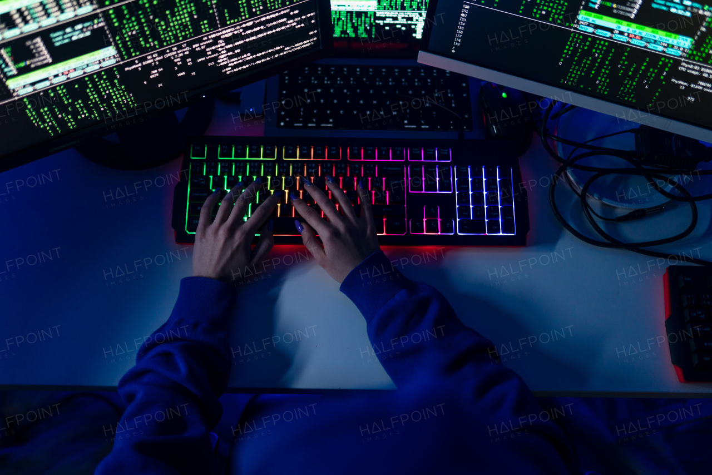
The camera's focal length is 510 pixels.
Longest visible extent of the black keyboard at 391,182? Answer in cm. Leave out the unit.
44.3
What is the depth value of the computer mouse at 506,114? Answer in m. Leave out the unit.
0.704
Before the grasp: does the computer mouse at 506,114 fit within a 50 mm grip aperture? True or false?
false
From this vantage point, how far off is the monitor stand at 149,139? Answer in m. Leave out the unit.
0.685
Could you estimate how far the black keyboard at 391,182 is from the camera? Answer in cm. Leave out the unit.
66.3
